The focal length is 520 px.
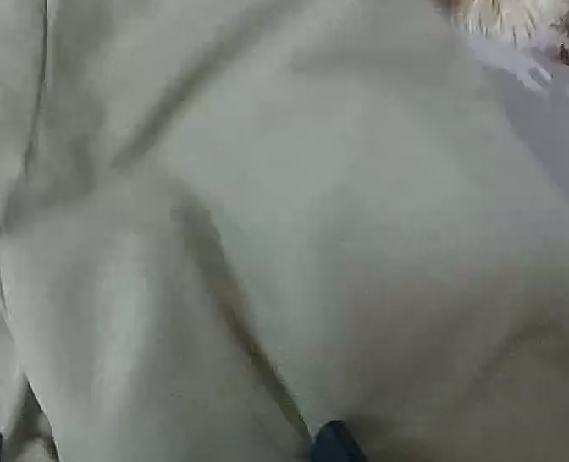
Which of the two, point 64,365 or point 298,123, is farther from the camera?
point 298,123

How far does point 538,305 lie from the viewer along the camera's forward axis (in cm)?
13.3

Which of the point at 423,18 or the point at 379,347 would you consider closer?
the point at 379,347

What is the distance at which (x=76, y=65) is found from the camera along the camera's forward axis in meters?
0.145

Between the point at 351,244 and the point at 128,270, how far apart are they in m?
0.056

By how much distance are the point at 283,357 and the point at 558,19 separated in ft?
2.083

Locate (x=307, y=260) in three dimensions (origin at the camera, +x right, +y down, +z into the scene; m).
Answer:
(0.006, 0.007, 0.130)

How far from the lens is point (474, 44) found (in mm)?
480

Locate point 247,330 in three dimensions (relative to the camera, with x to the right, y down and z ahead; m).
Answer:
(-0.009, 0.023, 0.122)

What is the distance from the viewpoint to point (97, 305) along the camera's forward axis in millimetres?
107

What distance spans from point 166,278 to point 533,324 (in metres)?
0.099

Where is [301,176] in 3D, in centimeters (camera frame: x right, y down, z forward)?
(0.5, -1.5, 14.2)

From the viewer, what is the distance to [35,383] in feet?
0.314

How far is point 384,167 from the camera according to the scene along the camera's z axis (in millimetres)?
143

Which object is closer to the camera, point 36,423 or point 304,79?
point 36,423

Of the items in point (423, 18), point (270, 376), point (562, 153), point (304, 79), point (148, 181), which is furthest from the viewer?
point (562, 153)

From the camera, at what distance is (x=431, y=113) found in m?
0.161

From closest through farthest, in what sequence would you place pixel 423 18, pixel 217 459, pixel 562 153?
pixel 217 459, pixel 423 18, pixel 562 153

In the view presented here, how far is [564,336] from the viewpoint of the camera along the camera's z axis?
0.134 metres

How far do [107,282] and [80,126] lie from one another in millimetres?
53

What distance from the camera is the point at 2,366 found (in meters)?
0.111

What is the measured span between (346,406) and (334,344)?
15mm

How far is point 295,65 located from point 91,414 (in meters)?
0.122
